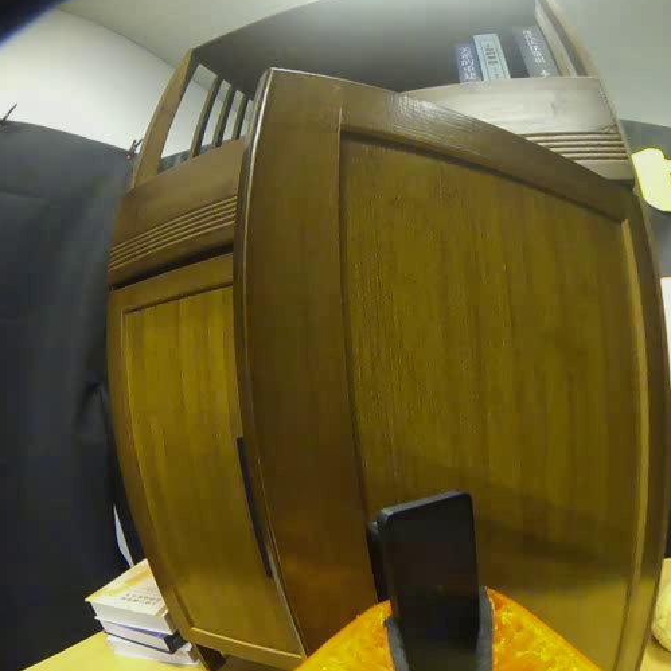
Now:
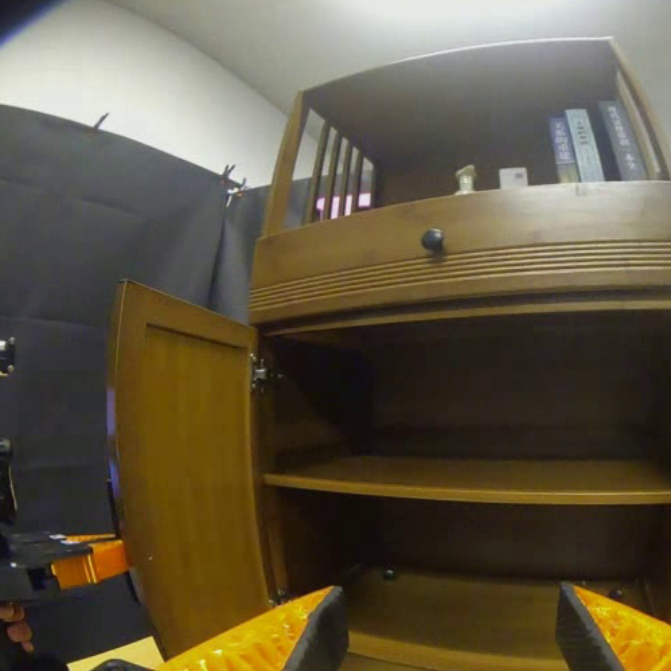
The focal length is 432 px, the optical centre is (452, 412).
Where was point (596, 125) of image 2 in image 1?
[507, 46]
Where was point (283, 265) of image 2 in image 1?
[141, 215]
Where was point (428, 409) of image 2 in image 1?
hidden
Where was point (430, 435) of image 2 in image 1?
hidden
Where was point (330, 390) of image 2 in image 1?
hidden
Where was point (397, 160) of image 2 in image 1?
hidden
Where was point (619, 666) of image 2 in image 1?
on the gripper
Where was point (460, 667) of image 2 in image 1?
hidden
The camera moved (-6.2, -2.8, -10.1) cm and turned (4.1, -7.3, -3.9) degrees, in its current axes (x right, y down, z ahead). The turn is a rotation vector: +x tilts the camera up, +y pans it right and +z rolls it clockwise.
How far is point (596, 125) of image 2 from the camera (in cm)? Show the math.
Same point in image 1: (507, 46)
Lens distortion: too large to triangulate
Depth by eye ≈ 51.9 cm
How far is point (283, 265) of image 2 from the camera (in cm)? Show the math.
Same point in image 1: (141, 215)
Lens distortion: too large to triangulate
Depth by eye ≈ 49.8 cm
